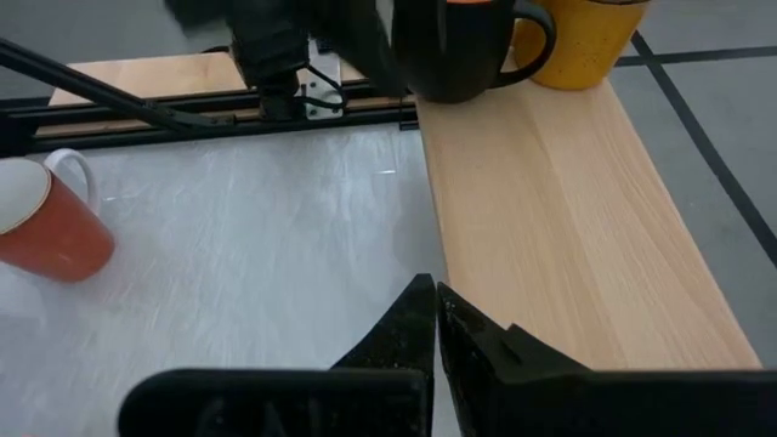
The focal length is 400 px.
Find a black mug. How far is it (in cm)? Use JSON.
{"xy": [452, 35], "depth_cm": 30.5}
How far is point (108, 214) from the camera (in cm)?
48.7
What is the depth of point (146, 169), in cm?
52.2
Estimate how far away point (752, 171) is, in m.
1.546
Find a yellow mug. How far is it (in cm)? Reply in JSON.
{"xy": [597, 23], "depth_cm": 32.0}
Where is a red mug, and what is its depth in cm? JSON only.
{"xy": [57, 244], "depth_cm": 38.1}
